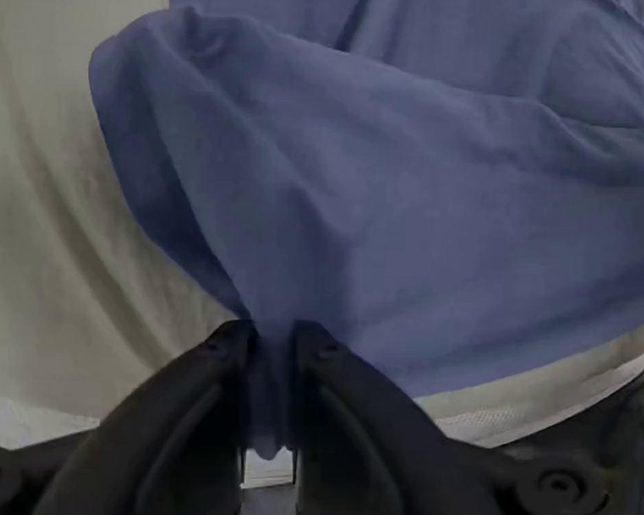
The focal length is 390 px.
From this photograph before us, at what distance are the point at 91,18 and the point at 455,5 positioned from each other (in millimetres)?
213

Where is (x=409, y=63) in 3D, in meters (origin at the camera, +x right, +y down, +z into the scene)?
(0.051, -0.103, 0.191)

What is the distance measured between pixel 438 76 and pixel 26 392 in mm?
262

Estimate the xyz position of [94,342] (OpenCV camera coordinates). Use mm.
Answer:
(-92, 40, 143)

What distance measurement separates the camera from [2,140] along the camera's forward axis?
0.124 metres

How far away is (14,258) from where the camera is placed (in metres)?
0.130

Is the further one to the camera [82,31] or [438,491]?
[82,31]

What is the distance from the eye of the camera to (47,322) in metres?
0.136

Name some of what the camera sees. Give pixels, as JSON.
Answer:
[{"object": "blue short-sleeved shirt", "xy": [398, 152]}]

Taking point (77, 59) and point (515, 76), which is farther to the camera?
point (515, 76)

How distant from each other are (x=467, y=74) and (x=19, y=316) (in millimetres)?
262

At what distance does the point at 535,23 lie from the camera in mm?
215

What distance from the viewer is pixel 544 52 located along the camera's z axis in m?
0.217

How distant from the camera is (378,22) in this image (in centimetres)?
18.0

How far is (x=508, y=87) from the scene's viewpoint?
209 millimetres

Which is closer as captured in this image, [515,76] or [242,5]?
[242,5]

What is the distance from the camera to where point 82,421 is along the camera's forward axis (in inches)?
5.67

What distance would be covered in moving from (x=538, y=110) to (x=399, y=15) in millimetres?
100
